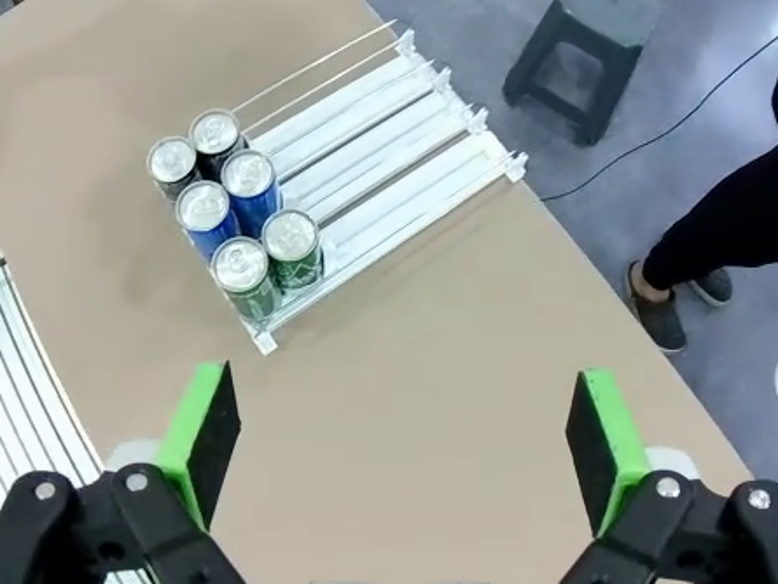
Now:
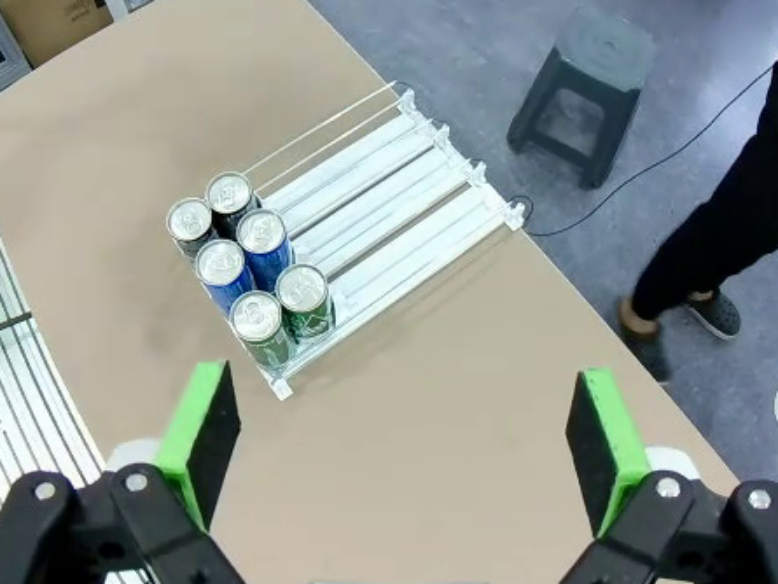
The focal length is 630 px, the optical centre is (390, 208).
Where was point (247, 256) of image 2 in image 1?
[232, 199]
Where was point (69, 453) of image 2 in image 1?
[45, 412]
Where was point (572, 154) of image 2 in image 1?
[569, 110]
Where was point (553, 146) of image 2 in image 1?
[549, 99]
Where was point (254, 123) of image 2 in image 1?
[244, 61]
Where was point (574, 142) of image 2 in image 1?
[571, 97]
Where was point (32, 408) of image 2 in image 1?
[6, 361]
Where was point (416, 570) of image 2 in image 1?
[404, 540]
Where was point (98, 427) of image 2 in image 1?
[72, 381]
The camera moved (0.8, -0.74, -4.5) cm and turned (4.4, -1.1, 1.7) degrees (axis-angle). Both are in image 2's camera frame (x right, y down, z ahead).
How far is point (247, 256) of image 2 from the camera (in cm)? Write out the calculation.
Same point in image 1: (232, 199)
Lens distortion: small
Without the rotation = (232, 199) rotated by (-4.4, 1.1, -1.7) degrees = (245, 252)
Shift in y = 252 - 256 = -4 px, too small to triangulate
Depth by eye: about 64.8 cm
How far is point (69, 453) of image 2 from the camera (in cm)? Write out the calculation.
Same point in image 1: (45, 412)
Lens distortion: too large to triangulate
Depth by eye: about 78.0 cm
